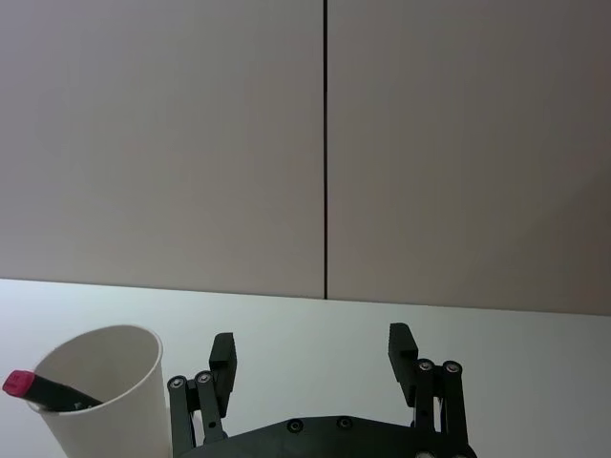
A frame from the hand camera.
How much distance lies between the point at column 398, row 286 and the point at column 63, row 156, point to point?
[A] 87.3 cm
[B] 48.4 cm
B
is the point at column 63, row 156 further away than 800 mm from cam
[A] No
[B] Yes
A
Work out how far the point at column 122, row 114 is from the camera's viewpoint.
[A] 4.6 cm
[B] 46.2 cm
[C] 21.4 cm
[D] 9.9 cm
B
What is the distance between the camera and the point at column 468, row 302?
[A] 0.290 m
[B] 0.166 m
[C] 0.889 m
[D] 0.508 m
D
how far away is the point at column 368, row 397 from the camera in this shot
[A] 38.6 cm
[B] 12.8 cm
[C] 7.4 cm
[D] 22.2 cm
A
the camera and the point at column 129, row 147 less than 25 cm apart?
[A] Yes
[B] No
B
